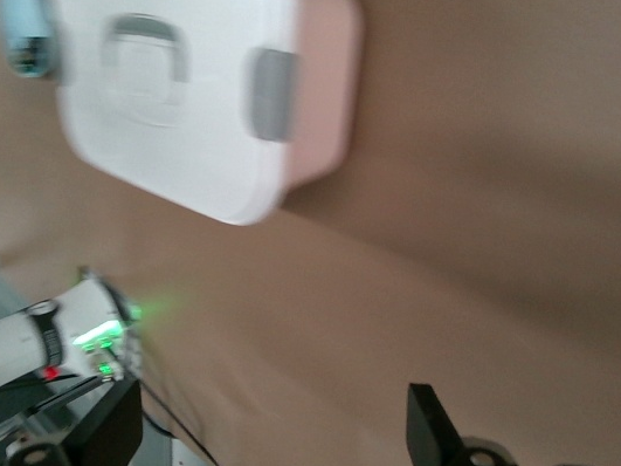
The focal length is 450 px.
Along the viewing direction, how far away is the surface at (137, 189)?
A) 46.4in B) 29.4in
B)
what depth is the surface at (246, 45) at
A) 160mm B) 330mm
B)
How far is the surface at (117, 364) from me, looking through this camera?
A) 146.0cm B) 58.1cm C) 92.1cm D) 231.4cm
C)
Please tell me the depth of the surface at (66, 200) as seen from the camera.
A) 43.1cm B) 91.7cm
B)
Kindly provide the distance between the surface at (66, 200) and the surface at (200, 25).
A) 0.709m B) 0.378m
A)
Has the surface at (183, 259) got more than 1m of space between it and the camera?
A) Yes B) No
B)
